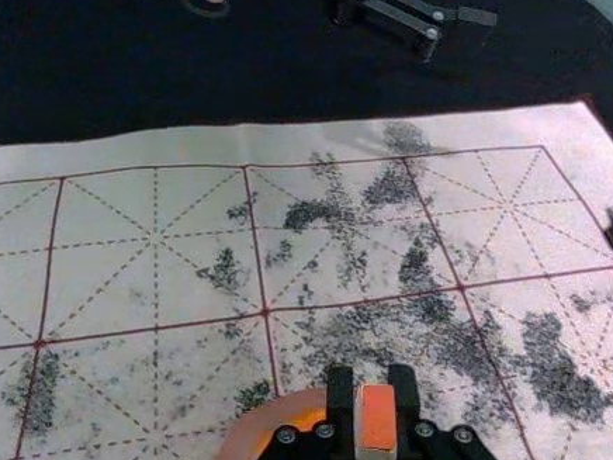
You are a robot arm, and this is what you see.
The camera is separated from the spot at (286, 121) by 14.0 inches.
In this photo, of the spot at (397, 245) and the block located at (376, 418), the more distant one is the spot at (397, 245).
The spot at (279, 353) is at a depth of 9.8 inches.
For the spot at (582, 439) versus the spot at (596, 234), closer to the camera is the spot at (582, 439).
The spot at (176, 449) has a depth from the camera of 8.7 inches.
